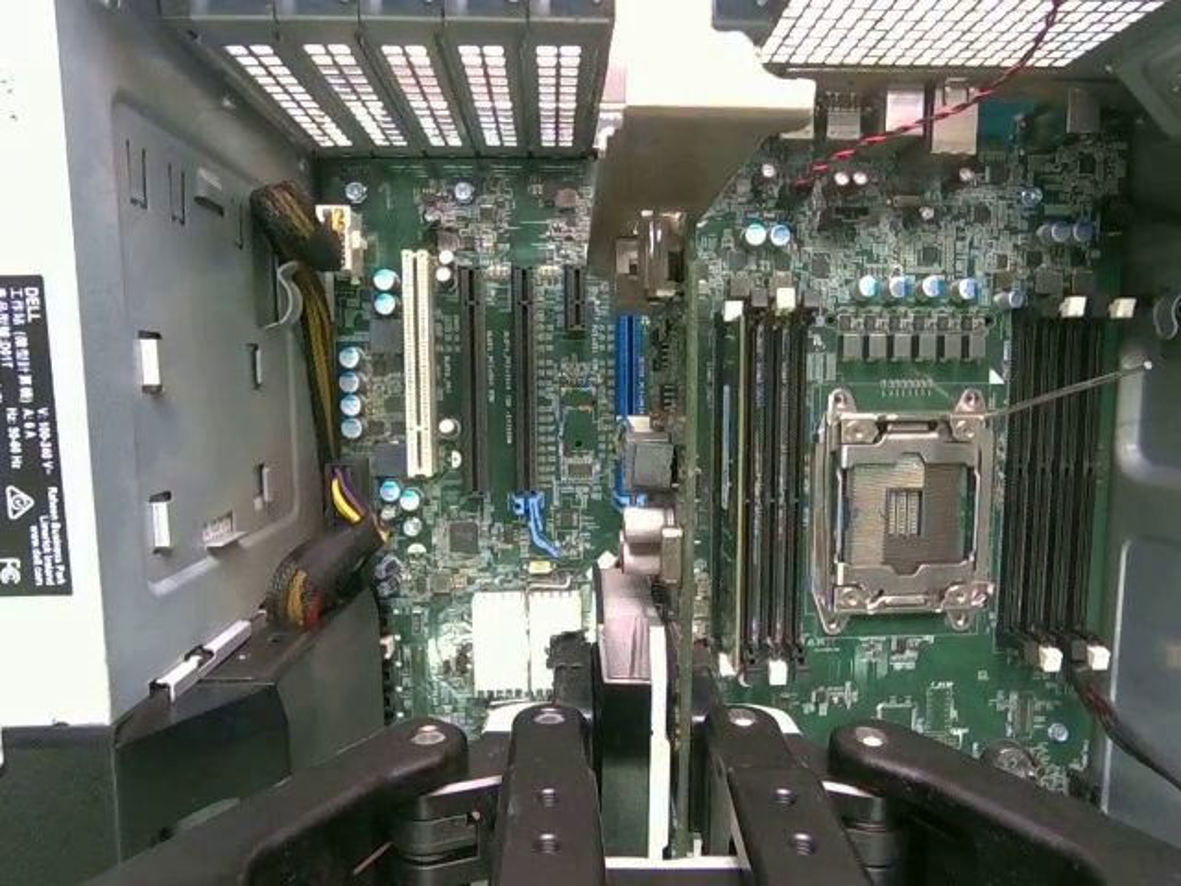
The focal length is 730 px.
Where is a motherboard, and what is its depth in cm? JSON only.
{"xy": [895, 294], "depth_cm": 28.7}
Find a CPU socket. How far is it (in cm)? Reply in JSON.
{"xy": [899, 478], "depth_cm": 29.8}
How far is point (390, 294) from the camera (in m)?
0.279
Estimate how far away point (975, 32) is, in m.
0.225
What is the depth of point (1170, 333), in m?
0.278
